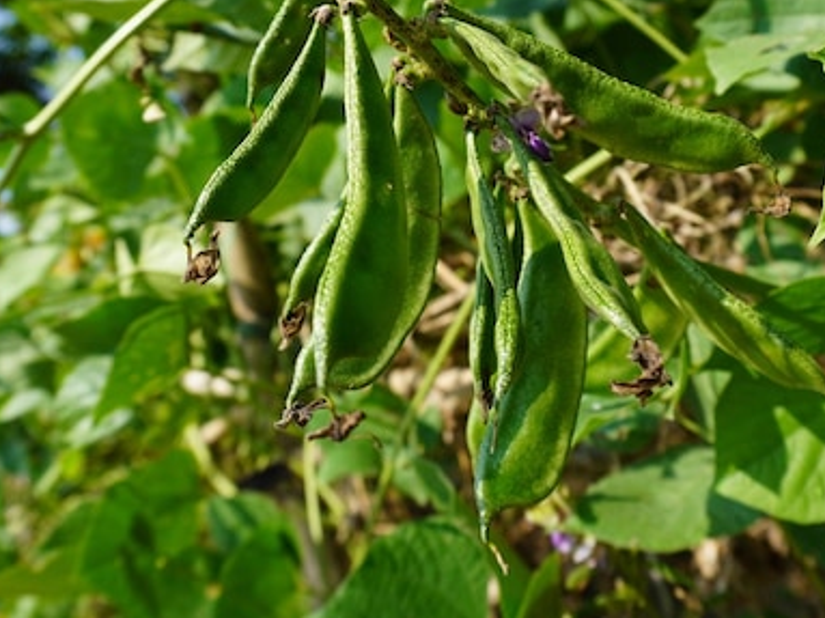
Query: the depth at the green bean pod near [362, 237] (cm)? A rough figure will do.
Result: 35 cm
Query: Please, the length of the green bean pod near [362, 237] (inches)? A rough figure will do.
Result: 3 in
